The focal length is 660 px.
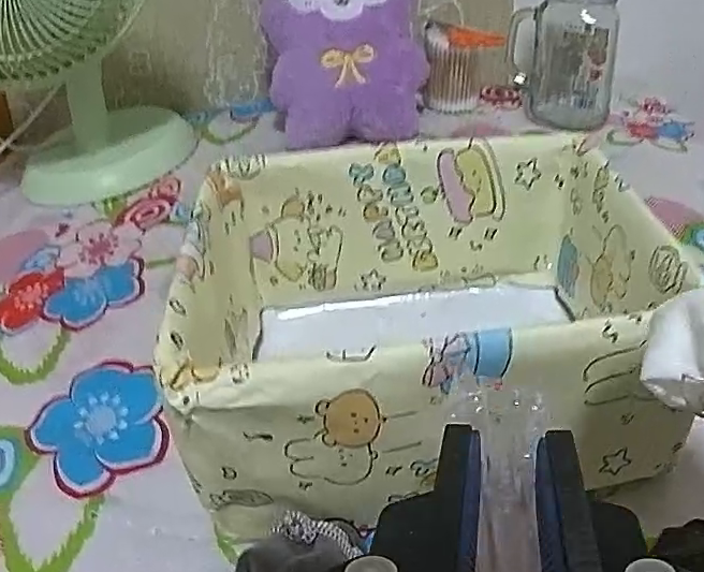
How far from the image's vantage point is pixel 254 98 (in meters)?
0.680

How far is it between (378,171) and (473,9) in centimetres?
40.8

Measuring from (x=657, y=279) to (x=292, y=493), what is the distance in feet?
0.535

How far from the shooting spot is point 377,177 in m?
0.326

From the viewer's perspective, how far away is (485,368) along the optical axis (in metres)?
0.203

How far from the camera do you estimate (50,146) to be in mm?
578

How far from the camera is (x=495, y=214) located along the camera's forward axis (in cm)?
33.8

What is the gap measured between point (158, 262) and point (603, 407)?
318 mm

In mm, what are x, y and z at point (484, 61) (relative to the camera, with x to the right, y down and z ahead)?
(121, -215, 599)

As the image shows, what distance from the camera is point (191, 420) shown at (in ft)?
0.655

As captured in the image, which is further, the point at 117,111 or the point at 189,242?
the point at 117,111

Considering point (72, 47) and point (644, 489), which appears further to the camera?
point (72, 47)

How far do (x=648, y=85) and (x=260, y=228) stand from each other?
0.568 m

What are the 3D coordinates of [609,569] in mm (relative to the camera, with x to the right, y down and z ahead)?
(30, 35, 70)

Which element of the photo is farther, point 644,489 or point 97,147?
point 97,147

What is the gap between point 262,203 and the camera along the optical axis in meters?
0.331

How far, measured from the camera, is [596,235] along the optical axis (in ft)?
0.984

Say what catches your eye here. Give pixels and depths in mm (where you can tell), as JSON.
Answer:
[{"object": "clear bag", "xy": [500, 438]}, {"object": "yellow box", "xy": [430, 384], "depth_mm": 203}]
